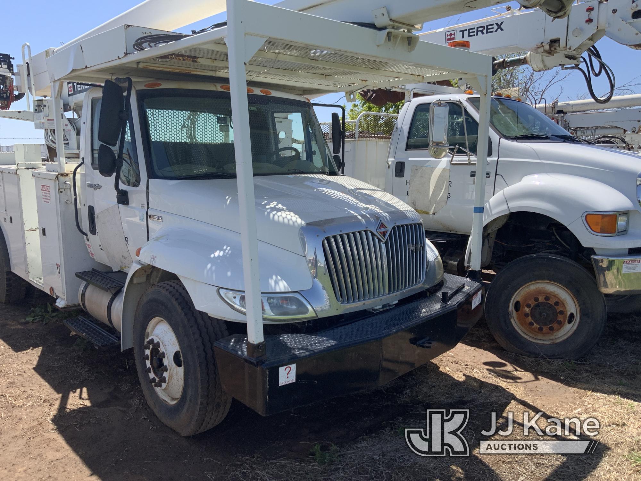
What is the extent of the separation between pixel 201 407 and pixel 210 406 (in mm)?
53

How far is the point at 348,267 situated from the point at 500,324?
94.1 inches

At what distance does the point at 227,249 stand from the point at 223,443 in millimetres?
1340

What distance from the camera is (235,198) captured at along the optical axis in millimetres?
3588

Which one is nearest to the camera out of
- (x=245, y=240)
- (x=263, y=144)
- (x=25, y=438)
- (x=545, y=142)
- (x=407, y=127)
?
(x=245, y=240)

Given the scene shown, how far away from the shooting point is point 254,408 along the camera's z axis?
2.88 m

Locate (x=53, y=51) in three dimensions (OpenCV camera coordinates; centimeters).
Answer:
(-254, -180, 505)

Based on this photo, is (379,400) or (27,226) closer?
(379,400)

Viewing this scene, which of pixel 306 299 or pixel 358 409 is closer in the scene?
pixel 306 299

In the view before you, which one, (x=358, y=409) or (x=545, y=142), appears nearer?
(x=358, y=409)

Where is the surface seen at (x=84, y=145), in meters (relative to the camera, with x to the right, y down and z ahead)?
(-2.12, -0.85, 4.77)

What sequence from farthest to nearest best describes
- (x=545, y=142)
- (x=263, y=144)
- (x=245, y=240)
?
(x=545, y=142), (x=263, y=144), (x=245, y=240)

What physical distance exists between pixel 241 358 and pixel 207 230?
106 cm

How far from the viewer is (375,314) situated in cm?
356

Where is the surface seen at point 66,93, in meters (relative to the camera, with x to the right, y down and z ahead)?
(-3.78, -2.19, 7.89)

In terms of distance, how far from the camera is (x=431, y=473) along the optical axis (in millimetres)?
3258

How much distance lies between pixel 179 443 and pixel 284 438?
2.32 feet

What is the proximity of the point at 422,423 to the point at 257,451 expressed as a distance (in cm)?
121

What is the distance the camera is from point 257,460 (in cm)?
338

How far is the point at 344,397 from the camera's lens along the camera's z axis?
4215 mm

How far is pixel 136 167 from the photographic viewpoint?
412 cm

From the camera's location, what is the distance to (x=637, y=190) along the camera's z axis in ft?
15.2

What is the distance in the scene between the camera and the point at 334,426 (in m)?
3.81
